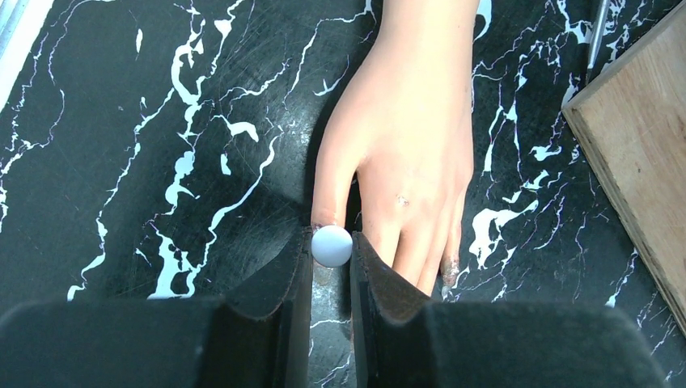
viewer distance to the surface at (x=402, y=285) (mm) = 88
the surface at (x=348, y=217) or the surface at (x=590, y=169) in front = surface at (x=348, y=217)
the surface at (x=160, y=263) ↔ the surface at (x=590, y=169) distance (mm) = 273
the surface at (x=44, y=48) observed depth (mm) = 155
estimated depth of the surface at (x=160, y=263) (mm) = 181
distance from camera to the surface at (x=497, y=86) (mm) = 207
Distance (the surface at (x=402, y=285), the surface at (x=44, y=48)) (mm) = 185
